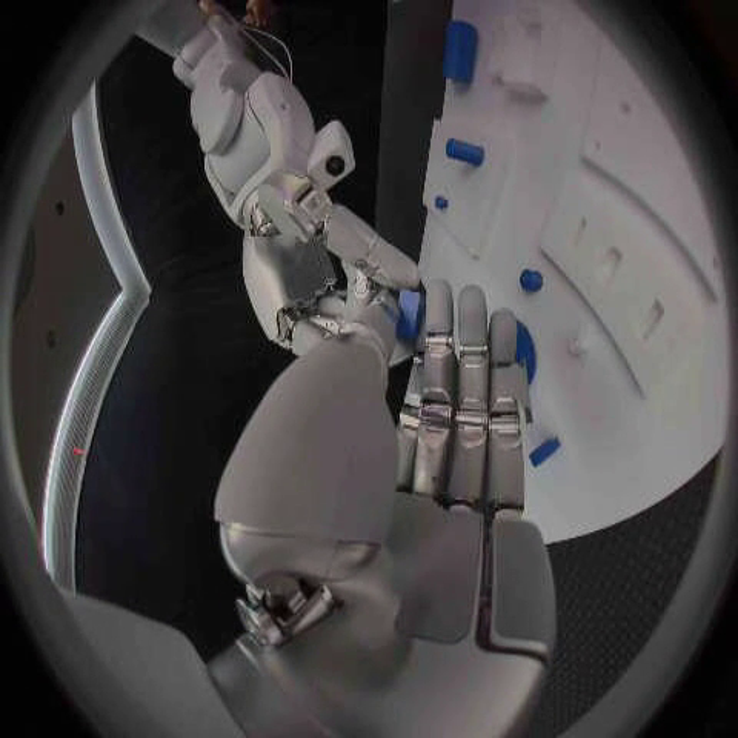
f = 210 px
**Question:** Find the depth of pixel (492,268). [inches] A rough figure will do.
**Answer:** 7 inches.

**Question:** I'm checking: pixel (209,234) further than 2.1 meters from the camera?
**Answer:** No.

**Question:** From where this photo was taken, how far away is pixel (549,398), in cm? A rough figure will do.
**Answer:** 13 centimeters.

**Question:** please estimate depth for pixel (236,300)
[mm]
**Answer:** 1040 millimeters.

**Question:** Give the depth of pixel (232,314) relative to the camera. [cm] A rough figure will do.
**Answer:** 99 centimeters.

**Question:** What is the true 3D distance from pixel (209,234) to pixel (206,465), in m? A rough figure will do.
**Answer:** 1.23 meters.

